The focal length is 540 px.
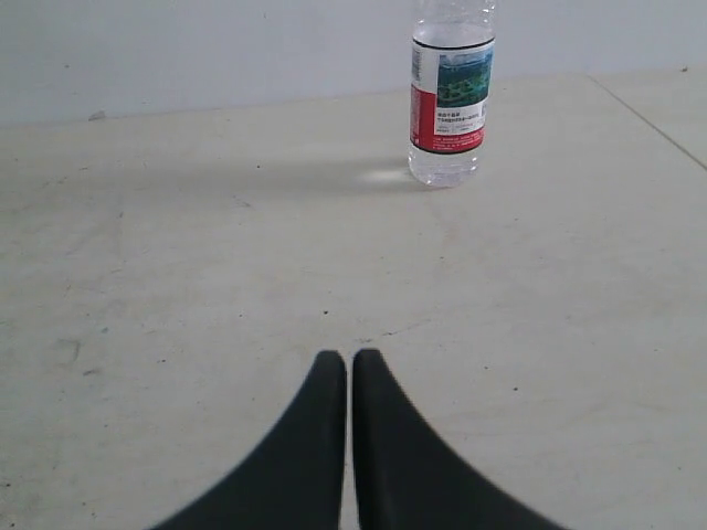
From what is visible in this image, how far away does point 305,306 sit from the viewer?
377 mm

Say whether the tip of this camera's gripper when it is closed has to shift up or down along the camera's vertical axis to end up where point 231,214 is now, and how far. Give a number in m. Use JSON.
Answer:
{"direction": "up", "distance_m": 0.058}

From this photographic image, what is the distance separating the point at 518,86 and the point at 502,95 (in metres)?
0.032

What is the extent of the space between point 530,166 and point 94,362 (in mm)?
394

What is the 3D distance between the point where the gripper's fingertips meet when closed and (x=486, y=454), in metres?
0.193

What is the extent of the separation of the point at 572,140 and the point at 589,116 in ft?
0.210

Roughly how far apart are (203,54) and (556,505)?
0.542m

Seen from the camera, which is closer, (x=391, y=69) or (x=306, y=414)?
(x=306, y=414)

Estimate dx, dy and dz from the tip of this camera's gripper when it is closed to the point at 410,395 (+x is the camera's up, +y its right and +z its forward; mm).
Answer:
(-55, 32, 194)

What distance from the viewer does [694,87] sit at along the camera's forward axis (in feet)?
2.061

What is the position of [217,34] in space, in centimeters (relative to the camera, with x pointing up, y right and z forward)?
(22.4, -14.5, 59.1)

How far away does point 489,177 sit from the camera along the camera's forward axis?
1.629 feet

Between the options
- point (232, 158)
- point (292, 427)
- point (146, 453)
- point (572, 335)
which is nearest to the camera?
point (292, 427)

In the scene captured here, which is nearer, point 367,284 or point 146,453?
point 146,453

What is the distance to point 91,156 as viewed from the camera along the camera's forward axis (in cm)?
56.7

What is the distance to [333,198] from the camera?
0.482 metres

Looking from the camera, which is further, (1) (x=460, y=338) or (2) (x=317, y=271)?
(2) (x=317, y=271)

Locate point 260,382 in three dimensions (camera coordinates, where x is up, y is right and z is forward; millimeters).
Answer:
(-84, -55, 327)

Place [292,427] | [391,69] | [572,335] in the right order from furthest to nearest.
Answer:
[391,69] → [572,335] → [292,427]

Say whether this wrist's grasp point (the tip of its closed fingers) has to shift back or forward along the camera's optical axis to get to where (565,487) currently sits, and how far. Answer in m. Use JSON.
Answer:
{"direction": "forward", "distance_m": 0.148}

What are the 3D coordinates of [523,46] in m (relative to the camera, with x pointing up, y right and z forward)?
(0.227, 0.199, 0.636)

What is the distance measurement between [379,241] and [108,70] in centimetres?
38.5

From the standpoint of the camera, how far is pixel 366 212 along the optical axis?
18.22 inches

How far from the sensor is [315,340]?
0.351 meters

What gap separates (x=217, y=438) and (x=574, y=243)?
0.290 meters

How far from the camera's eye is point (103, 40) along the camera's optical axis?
1.909ft

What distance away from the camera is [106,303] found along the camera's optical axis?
1.280 feet
